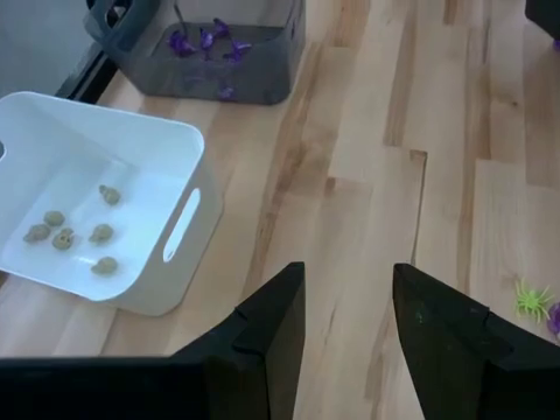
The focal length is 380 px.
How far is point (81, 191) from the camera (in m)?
0.350
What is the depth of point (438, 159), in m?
0.348
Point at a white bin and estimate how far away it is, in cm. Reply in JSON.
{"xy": [81, 146], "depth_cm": 35.0}
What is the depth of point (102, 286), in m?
0.306
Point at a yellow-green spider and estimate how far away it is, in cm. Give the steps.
Location: (531, 302)
Edges: (515, 298), (546, 304)
Size in the image = sqrt((546 - 515)^2 + (304 - 298)^2) = 32 px
Actual size: about 2.3 cm
Depth = focal length * actual size / size in the image = 380 * 2.3 / 32 = 27.3 cm
